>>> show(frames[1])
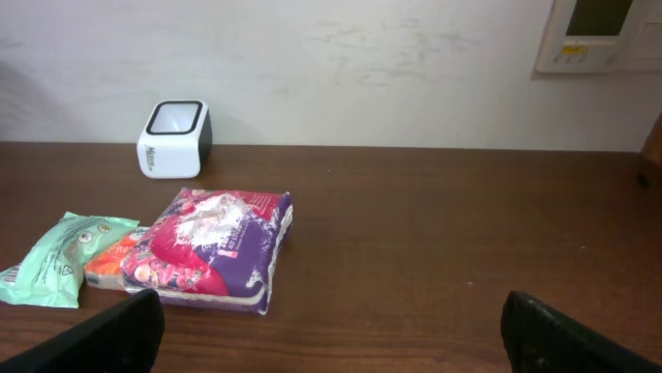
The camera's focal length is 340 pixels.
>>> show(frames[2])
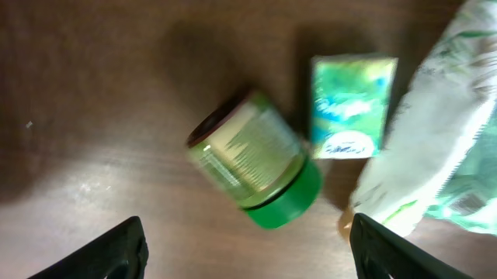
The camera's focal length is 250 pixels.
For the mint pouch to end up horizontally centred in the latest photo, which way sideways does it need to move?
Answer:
Left
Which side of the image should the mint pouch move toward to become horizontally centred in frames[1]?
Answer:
Right
